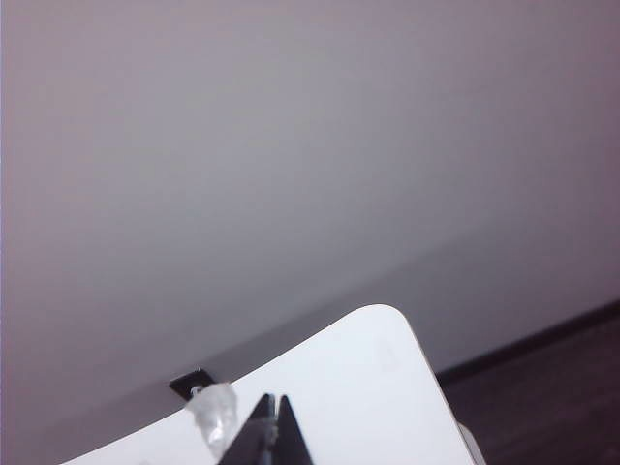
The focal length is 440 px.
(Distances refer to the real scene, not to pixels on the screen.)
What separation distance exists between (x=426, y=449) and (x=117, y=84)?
0.608m

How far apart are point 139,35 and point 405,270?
2.111 ft

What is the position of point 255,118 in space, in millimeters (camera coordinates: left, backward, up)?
(95, -693, 177)

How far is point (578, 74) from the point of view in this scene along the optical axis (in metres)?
0.738

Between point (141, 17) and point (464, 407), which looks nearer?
point (141, 17)

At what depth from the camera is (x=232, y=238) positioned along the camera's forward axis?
810 mm

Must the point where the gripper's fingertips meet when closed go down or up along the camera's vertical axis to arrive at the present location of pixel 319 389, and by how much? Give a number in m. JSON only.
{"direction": "down", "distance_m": 0.133}

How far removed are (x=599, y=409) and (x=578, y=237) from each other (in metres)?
0.460

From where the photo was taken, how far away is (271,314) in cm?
93.4

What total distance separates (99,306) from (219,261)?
0.251 meters

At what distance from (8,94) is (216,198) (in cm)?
32.7

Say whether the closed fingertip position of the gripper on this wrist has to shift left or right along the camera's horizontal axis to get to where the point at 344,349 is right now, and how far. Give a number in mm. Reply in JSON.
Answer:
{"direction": "right", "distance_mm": 41}

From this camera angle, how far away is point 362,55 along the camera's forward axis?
0.665 meters

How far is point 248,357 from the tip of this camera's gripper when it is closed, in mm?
946

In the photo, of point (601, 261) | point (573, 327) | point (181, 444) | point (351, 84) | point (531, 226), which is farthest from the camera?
point (573, 327)

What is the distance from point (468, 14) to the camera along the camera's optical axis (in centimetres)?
65.5

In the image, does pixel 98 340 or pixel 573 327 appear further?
pixel 573 327

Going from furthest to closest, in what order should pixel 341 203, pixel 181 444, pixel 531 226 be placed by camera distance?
pixel 531 226
pixel 341 203
pixel 181 444

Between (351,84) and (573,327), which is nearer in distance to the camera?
(351,84)

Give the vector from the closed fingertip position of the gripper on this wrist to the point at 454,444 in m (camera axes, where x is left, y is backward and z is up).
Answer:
(-0.125, -0.274, -0.141)

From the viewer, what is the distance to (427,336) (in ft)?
3.518

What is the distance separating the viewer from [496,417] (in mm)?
1185

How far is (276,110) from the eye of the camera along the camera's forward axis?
27.19 inches

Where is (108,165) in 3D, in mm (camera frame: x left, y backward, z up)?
(327, -700, 104)

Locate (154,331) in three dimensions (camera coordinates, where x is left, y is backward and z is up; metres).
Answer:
(0.331, -0.910, -0.207)

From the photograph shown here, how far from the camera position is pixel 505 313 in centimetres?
108.1

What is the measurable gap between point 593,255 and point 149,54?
1002mm
